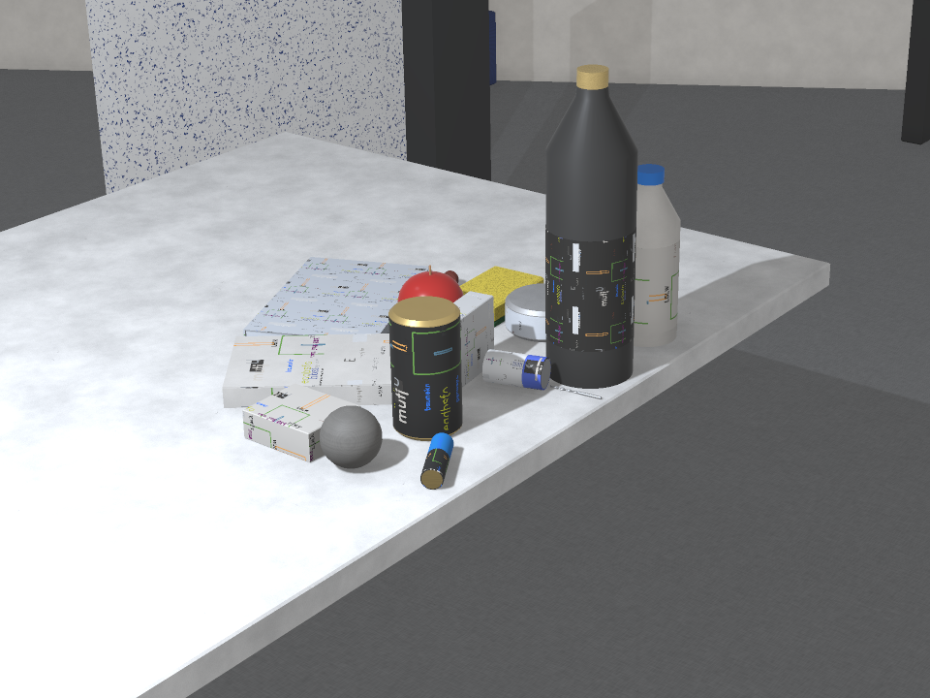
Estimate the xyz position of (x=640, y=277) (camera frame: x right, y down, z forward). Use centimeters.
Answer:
(17.9, -7.3, 178.4)

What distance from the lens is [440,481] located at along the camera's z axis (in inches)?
60.69

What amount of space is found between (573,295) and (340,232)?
0.527 meters

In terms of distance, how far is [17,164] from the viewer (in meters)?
4.453

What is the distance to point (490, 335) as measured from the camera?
176.7 centimetres

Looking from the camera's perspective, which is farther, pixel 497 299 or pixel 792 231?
pixel 792 231

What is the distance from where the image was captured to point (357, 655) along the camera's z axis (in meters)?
2.433

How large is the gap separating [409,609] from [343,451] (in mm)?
1025

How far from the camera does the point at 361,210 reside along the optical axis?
220.9 centimetres

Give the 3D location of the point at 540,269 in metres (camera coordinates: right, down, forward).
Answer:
(0.087, -0.092, 2.019)

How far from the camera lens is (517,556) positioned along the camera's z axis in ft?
8.743

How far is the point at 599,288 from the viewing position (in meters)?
1.683

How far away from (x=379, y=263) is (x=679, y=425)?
3.842 ft

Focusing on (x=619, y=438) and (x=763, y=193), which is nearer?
(x=619, y=438)

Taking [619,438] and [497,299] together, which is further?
[619,438]

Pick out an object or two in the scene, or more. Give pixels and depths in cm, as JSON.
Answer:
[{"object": "bottle", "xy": [591, 239], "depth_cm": 166.2}, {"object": "book", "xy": [310, 366], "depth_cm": 173.4}]

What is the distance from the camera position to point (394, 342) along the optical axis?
1.602 m

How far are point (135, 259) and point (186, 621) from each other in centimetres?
79.6
